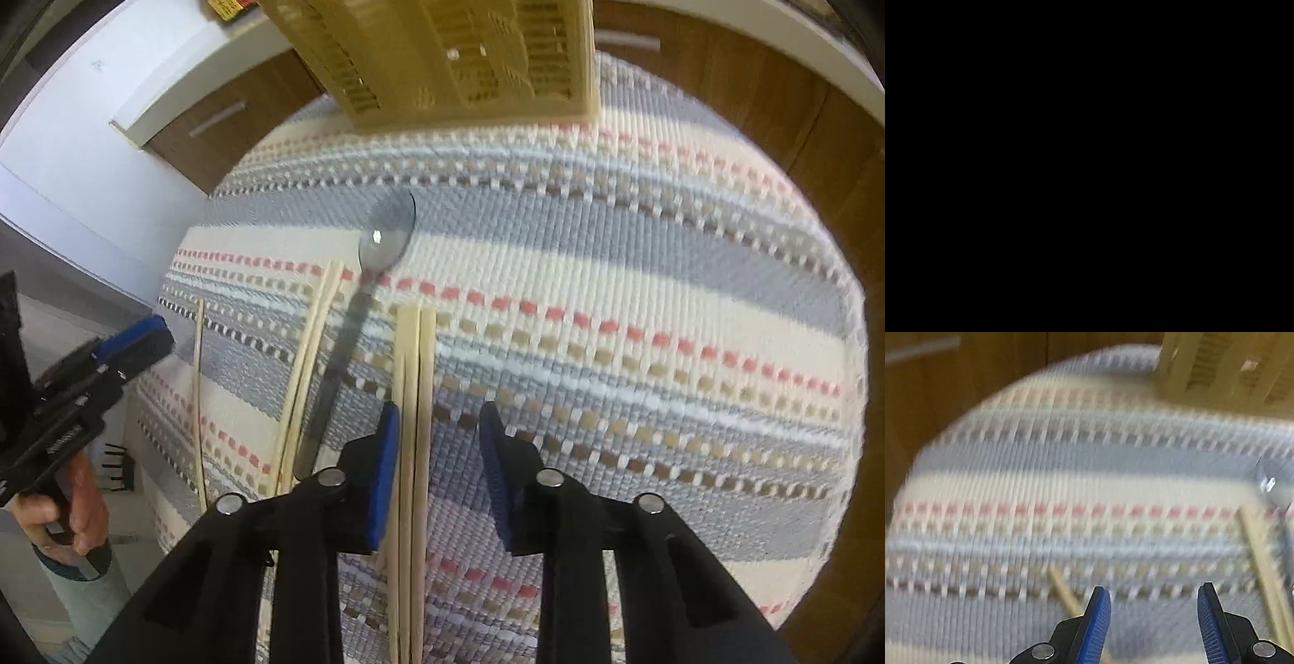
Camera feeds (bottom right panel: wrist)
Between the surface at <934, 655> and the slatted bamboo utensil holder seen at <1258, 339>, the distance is 32.3 cm.
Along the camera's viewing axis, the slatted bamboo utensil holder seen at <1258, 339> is 19.5 cm out.
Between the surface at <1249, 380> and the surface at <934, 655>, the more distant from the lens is the surface at <1249, 380>.
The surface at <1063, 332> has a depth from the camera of 32.3 cm.
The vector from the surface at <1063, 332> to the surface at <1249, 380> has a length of 21.9 cm.
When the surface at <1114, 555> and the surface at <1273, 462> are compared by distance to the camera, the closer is the surface at <1114, 555>.
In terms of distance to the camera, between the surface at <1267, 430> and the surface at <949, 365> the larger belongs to the surface at <949, 365>.
